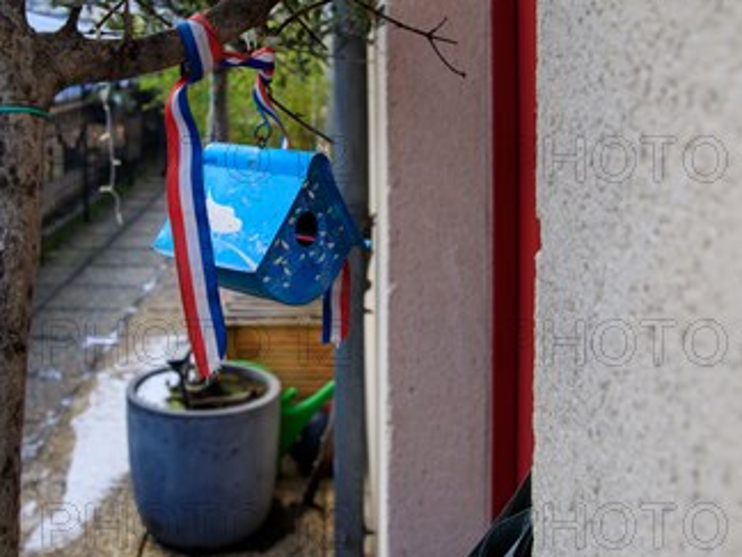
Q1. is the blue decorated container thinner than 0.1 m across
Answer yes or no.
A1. no

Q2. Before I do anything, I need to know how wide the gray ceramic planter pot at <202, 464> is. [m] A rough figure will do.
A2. 0.3 m

